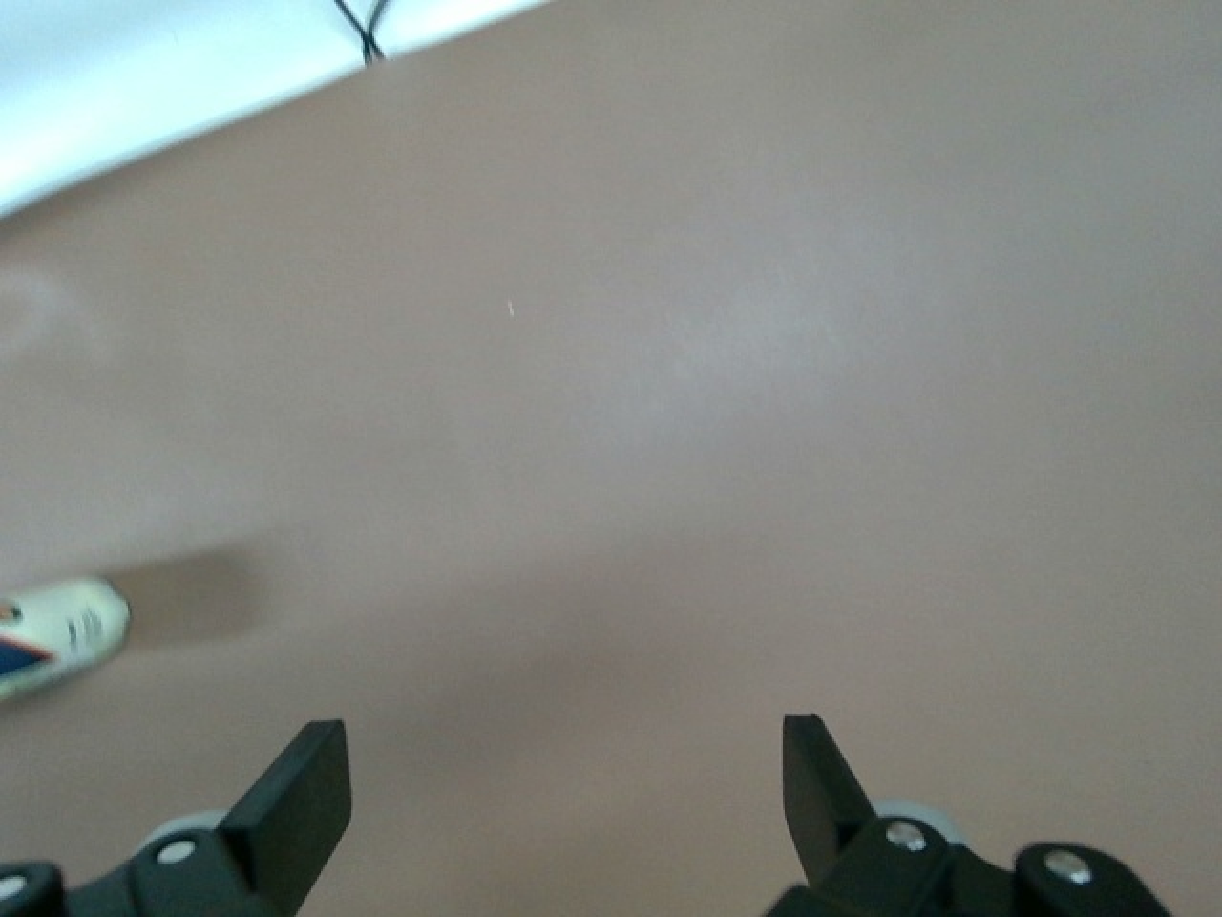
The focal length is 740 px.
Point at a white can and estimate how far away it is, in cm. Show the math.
Pixel: (62, 629)
Edges: (44, 586), (70, 672)
Apparent size = √((70 − 44)² + (672 − 586)²) = 90 px
Real size ≈ 7.1 cm
Distance = focal length × real size / apparent size = 740 × 7.1 / 90 = 58.4 cm
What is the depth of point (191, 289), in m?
0.639
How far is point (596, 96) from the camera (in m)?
0.616
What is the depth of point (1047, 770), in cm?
62.3
